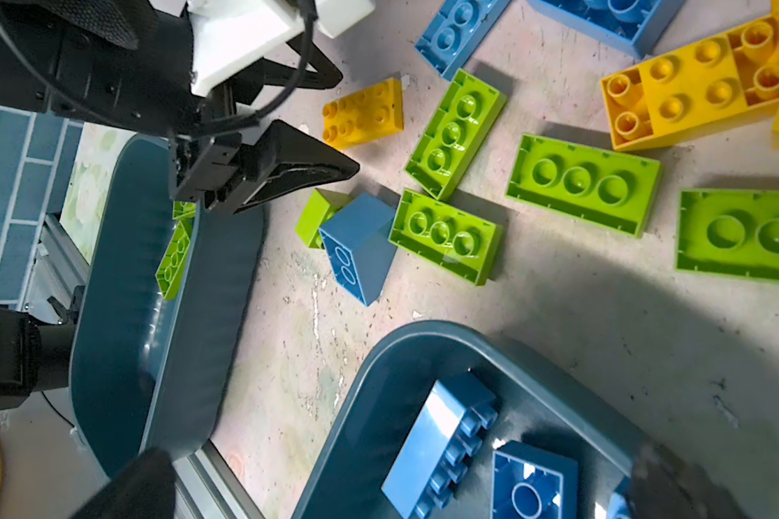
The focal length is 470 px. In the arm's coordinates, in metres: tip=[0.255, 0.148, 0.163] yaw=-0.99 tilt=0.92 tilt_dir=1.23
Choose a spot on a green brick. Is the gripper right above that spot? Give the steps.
Green brick: at (770, 235)
Where the gripper would land: (550, 401)
Offset right in the image ≈ 0.067 m
Offset up in the image ≈ 0.053 m
Image right, in the arm's axes = (cos(yaw), sin(yaw)) = (cos(-0.99), sin(-0.99)) = (0.549, -0.836)
Image up, in the arm's axes = (-sin(yaw), cos(yaw)) = (0.836, 0.549)
Move = offset right × image right + offset up × image up = 0.067 × (0.549, -0.836) + 0.053 × (0.836, 0.549) = (0.081, -0.027) m
New position = tip + move = (0.255, 0.148) + (0.081, -0.027) = (0.336, 0.121) m
Distance to move = √(0.081² + (-0.027)²) = 0.085 m
Lined up (within 0.02 m)? 0.085 ≥ 0.02, so no
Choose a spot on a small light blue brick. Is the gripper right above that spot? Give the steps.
Small light blue brick: at (356, 244)
Where the gripper would land: (550, 401)
Offset right in the image ≈ -0.117 m
Offset up in the image ≈ 0.064 m
Image right, in the arm's axes = (cos(yaw), sin(yaw)) = (cos(-0.99), sin(-0.99)) = (0.549, -0.836)
Image up, in the arm's axes = (-sin(yaw), cos(yaw)) = (0.836, 0.549)
Move = offset right × image right + offset up × image up = -0.117 × (0.549, -0.836) + 0.064 × (0.836, 0.549) = (-0.011, 0.133) m
New position = tip + move = (0.255, 0.148) + (-0.011, 0.133) = (0.244, 0.281) m
Distance to move = √((-0.011)² + 0.133²) = 0.133 m
Lined up (within 0.02 m)? 0.133 ≥ 0.02, so no
